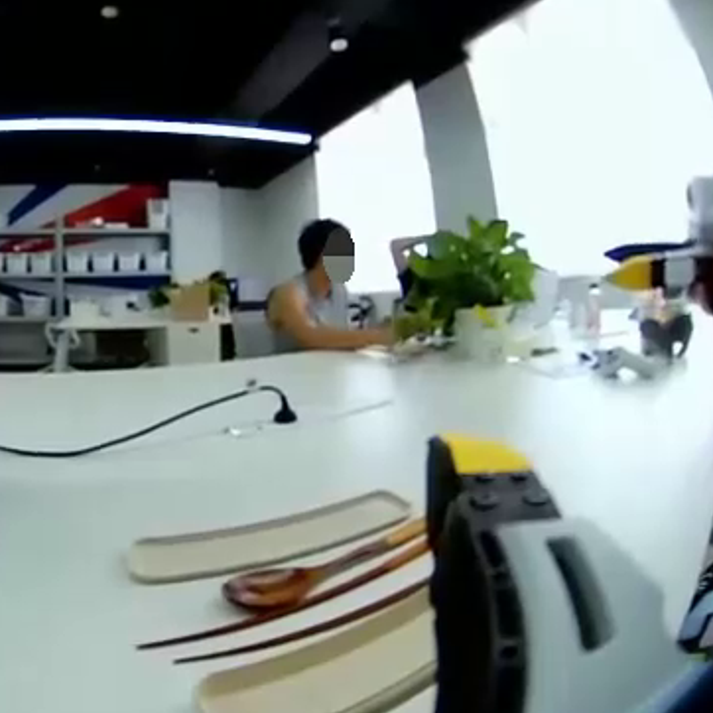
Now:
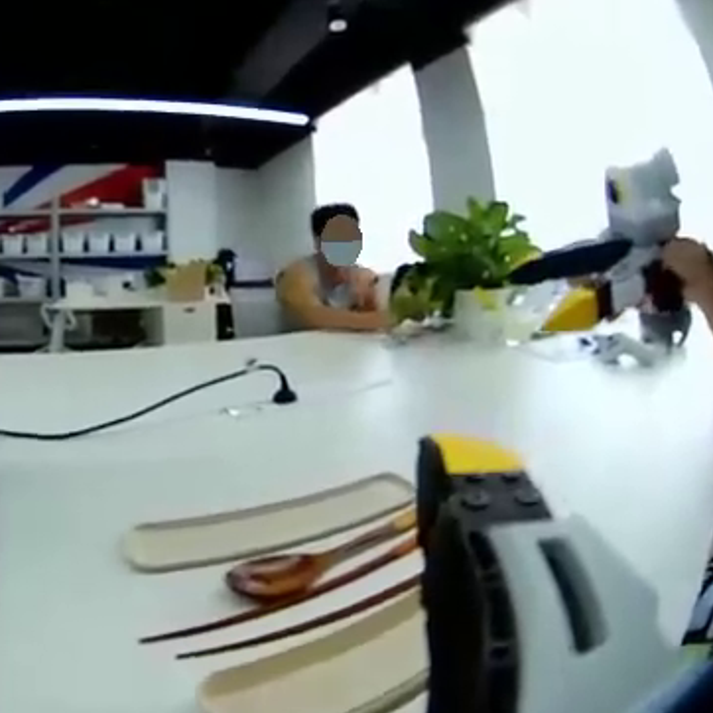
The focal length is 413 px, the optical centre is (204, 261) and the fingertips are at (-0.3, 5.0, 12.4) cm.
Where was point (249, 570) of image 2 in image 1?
[245, 582]
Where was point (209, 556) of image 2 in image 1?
[207, 569]
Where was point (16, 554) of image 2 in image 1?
[16, 566]
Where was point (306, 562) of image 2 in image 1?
[299, 575]
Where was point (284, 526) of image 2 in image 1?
[281, 542]
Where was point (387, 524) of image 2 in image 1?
[380, 540]
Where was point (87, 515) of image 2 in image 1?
[89, 529]
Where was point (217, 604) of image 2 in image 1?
[213, 613]
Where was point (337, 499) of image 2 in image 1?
[333, 515]
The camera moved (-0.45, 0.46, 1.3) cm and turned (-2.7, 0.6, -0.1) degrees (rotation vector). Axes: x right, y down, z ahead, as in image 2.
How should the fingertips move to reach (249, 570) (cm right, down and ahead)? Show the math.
In image 1: (245, 582)
Lens distortion: too large to triangulate
Depth ≈ 19.9 cm
Right of the camera ≈ 2.7 cm
Down from the camera ≈ 18.8 cm
From the fingertips = (right, down, depth) − fingertips = (2.7, 18.8, 19.9) − (-0.3, 5.0, 12.4) = (3.0, 13.8, 7.5) cm
Would closing now pinch that exact spot? no
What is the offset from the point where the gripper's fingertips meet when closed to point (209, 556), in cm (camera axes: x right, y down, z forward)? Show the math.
In image 1: (207, 569)
Lens distortion: too large to triangulate
Depth ≈ 23.6 cm
Right of the camera ≈ 0.3 cm
Down from the camera ≈ 20.7 cm
From the fingertips = (right, down, depth) − fingertips = (0.3, 20.7, 23.6) − (-0.3, 5.0, 12.4) = (0.6, 15.7, 11.2) cm
Would closing now pinch that exact spot? no
